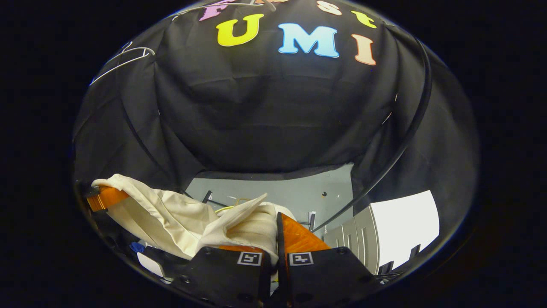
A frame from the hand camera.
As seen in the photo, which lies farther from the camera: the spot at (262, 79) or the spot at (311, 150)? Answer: the spot at (311, 150)
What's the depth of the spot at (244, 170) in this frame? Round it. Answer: approx. 1.21 m
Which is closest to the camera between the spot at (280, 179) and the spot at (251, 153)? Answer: the spot at (251, 153)
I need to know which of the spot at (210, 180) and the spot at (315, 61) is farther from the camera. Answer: the spot at (210, 180)
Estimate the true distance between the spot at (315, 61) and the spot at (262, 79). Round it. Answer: approx. 0.34 m
